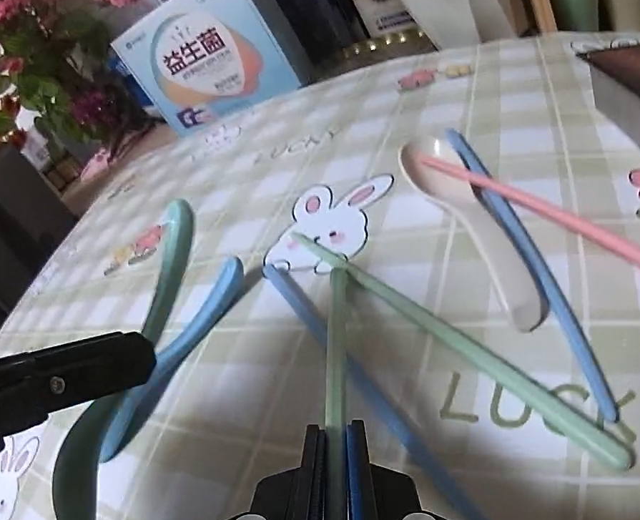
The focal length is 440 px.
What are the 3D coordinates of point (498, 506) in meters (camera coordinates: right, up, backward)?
(0.057, -0.076, -0.116)

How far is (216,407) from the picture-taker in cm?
20.4

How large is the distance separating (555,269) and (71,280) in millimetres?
478

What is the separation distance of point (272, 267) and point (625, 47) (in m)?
0.284

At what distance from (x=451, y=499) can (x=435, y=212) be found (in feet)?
0.516

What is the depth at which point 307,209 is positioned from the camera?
0.994ft

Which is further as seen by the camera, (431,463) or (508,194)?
(508,194)

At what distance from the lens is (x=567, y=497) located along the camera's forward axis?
107 mm

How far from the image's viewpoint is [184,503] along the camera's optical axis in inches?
6.66

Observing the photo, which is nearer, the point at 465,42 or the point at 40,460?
the point at 40,460

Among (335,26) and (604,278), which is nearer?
(604,278)

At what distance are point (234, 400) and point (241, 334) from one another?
0.142ft

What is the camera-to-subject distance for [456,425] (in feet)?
0.474

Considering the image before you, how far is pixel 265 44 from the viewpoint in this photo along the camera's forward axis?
0.598 m

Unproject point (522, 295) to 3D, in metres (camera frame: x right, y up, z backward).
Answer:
(0.078, -0.011, -0.158)

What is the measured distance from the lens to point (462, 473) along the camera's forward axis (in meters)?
0.130

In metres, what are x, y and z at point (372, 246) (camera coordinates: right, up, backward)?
(0.029, 0.008, -0.240)

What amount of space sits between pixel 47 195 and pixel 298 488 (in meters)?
0.919

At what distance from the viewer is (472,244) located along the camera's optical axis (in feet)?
0.683

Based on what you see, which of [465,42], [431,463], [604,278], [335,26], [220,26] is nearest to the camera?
[431,463]

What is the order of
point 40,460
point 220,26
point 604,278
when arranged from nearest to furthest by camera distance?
point 604,278 → point 40,460 → point 220,26

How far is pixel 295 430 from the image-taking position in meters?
0.174

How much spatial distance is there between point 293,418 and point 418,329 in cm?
6.6
